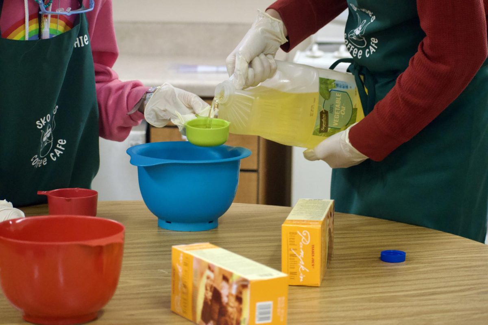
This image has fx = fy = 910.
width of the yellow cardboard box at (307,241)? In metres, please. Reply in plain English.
My estimate is 0.08 m.
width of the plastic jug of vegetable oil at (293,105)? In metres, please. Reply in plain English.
My estimate is 0.18 m.
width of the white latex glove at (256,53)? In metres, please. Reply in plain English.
My estimate is 0.09 m.
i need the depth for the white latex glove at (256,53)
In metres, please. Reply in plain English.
About 2.01 m from the camera.
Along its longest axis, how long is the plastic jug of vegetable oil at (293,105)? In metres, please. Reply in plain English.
My estimate is 0.32 m.
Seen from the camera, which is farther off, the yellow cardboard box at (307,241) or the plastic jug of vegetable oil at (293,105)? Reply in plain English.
That's the plastic jug of vegetable oil.
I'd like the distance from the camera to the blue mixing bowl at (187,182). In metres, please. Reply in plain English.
About 1.68 m from the camera.
